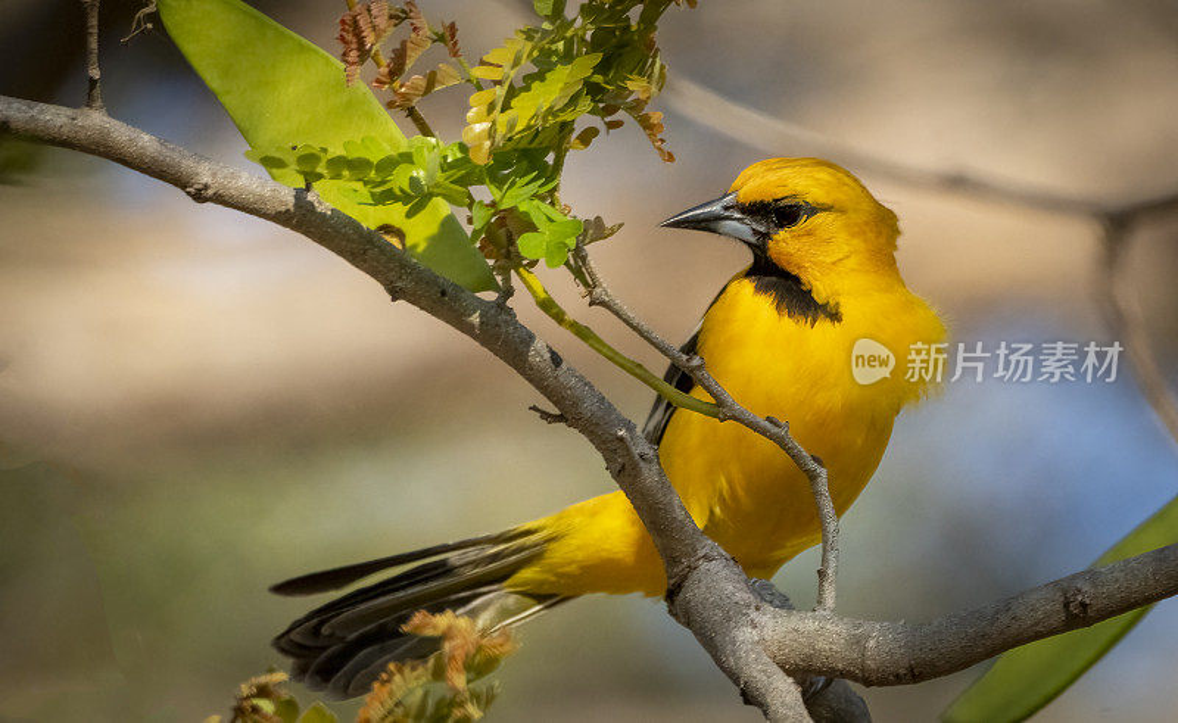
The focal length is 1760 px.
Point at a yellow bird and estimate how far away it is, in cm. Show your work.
Location: (703, 458)
Opposite edges: (337, 694), (897, 270)
Span in pixels = √((897 − 337)² + (694 − 270)²) = 702 px
Actual span ≈ 15.7 cm
Depth = focal length × actual span ÷ span in pixels = 1760 × 15.7 ÷ 702 = 39.4 cm
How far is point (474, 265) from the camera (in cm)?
29.1
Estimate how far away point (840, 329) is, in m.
0.386
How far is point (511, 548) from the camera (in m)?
0.421
